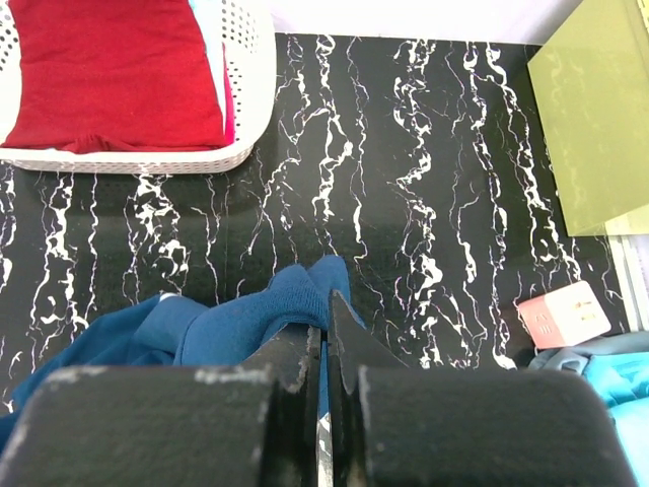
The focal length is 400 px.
point (124, 122) range from camera ... 45.0 centimeters
shallower of point (431, 375) and point (206, 249) ... Point (431, 375)
foreground pick, point (290, 359) vs point (594, 43) ... Point (290, 359)
estimated depth of point (521, 266) ... 51.4 centimeters
point (337, 223) distance from viewpoint ... 50.1 centimeters
